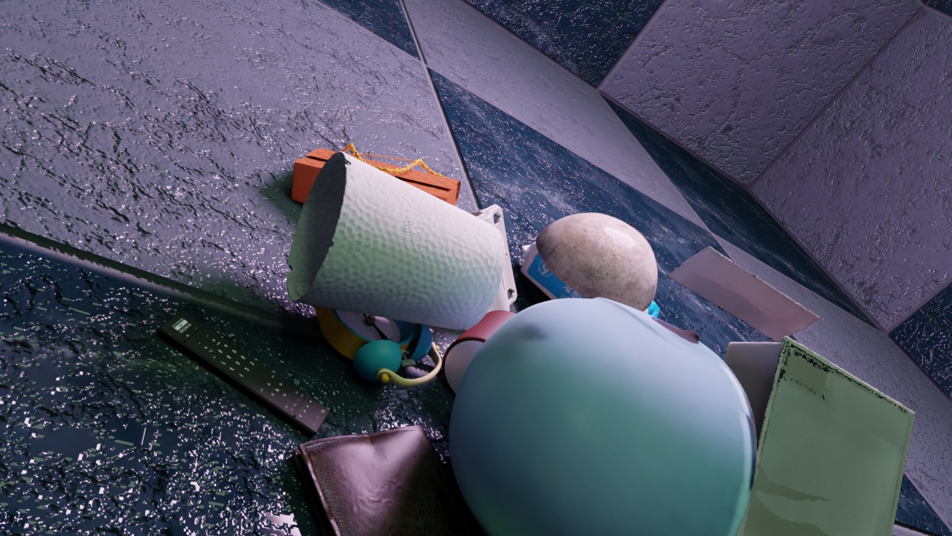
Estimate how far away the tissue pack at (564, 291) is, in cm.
97.8
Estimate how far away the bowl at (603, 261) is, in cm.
92.7
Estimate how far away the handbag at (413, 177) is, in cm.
79.0
